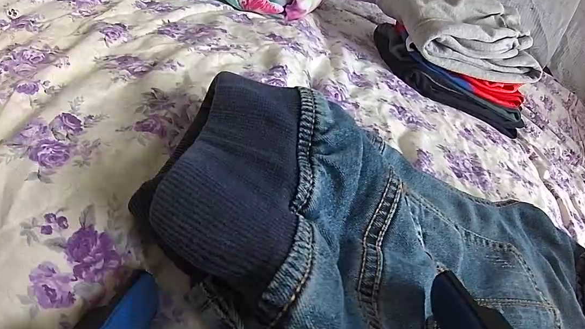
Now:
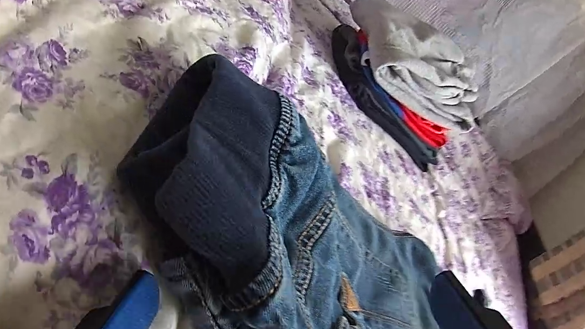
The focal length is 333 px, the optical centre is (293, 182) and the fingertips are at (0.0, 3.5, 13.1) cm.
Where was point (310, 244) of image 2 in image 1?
[380, 239]
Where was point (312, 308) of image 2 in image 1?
[389, 311]
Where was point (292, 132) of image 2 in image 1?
[320, 119]
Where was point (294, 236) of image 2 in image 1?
[357, 234]
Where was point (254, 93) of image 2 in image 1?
[264, 94]
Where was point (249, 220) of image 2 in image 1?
[261, 221]
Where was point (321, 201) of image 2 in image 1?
[380, 185]
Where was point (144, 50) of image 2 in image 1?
[160, 97]
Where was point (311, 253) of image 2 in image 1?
[381, 248]
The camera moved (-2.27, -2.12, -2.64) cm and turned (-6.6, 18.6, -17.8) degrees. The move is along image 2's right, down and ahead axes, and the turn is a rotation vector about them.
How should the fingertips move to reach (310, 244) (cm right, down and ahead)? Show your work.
In image 1: (380, 239)
Lens distortion: small
Without the rotation = (380, 239) rotated by (6.6, -18.6, 17.8) degrees = (256, 206)
Shift in x = 256 - 310 = -54 px
Pixels from centre = 256 - 293 = -37 px
Depth = (focal length × move right - pixels from centre × move ahead) / shift = (333 × (-2.27) - (-37) × (-2.64)) / (-54) = (-755.91 - 97.68) / (-54) = -853.59 / (-54) = 15.8 cm
Right of the camera = (x - centre x) × depth / focal length = (310 - 293) × 15.8 / 333 = 0.8 cm
Down from the camera = (y - centre y) × depth / focal length = (244 - 182) × 15.8 / 333 = 2.9 cm
Offset = (right, down, depth) - fingertips = (0.8, 2.9, 15.8) - (0.0, 3.5, 13.1) = (0.8, -0.6, 2.7) cm
Would the fingertips close on that exact spot? no
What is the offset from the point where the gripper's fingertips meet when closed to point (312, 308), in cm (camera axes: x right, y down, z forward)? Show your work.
In image 1: (389, 311)
Lens distortion: noticeable, but triangulation still works here
Without the rotation = (389, 311) rotated by (6.6, -18.6, 17.8) degrees = (243, 272)
Shift in x = 243 - 312 = -69 px
Pixels from centre = 243 - 293 = -50 px
Depth = (focal length × move right - pixels from centre × move ahead) / shift = (333 × (-2.27) - (-50) × (-2.64)) / (-69) = (-755.91 - 132) / (-69) = -887.91 / (-69) = 12.9 cm
Right of the camera ≈ 0.8 cm
Down from the camera ≈ 5.1 cm
Offset = (right, down, depth) - fingertips = (0.8, 5.1, 12.9) - (0.0, 3.5, 13.1) = (0.8, 1.6, -0.2) cm
Would the fingertips close on that exact spot? maybe
